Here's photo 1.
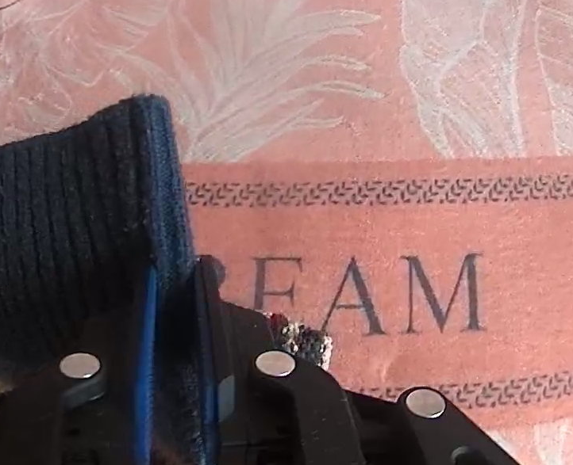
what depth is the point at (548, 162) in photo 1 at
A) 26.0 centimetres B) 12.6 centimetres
A) 26.0 centimetres
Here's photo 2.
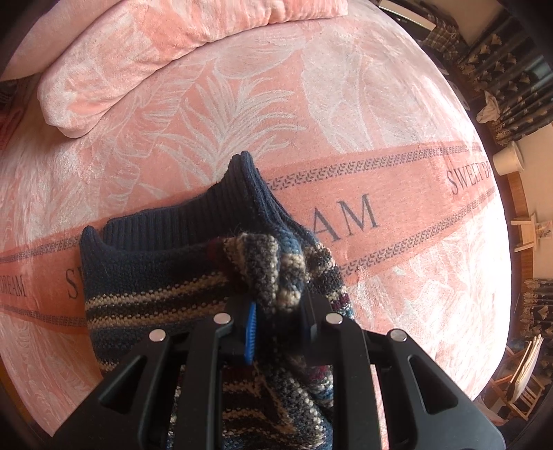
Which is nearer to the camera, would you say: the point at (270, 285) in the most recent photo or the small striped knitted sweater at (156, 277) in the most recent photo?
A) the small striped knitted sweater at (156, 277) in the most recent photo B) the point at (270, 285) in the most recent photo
B) the point at (270, 285) in the most recent photo
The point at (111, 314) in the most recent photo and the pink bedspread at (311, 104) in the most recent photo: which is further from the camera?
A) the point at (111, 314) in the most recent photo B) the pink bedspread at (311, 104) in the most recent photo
B) the pink bedspread at (311, 104) in the most recent photo
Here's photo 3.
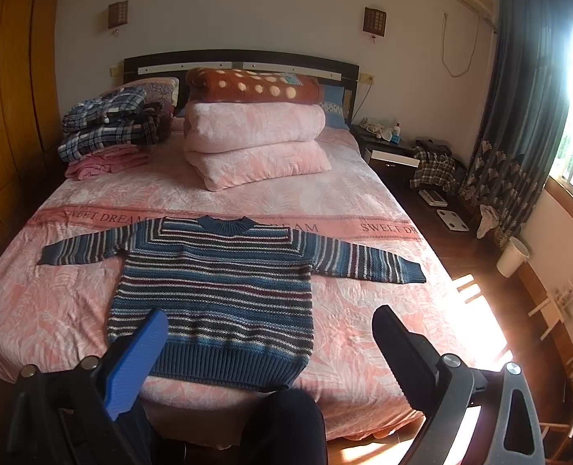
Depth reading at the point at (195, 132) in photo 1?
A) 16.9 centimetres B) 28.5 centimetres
B) 28.5 centimetres
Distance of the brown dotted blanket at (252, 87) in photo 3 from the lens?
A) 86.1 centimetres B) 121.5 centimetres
A) 86.1 centimetres
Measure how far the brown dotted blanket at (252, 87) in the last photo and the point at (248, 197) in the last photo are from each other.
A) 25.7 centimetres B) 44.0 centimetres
B) 44.0 centimetres
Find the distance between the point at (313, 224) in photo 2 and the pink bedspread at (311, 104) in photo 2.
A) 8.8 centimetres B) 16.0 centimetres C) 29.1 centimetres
B) 16.0 centimetres
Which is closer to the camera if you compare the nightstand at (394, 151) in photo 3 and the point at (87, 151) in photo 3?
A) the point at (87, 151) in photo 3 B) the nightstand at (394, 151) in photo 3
A) the point at (87, 151) in photo 3
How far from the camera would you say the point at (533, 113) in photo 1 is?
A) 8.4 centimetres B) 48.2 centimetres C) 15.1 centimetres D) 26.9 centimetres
D) 26.9 centimetres
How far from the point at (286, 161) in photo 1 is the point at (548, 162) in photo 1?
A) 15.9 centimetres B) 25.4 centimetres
A) 15.9 centimetres
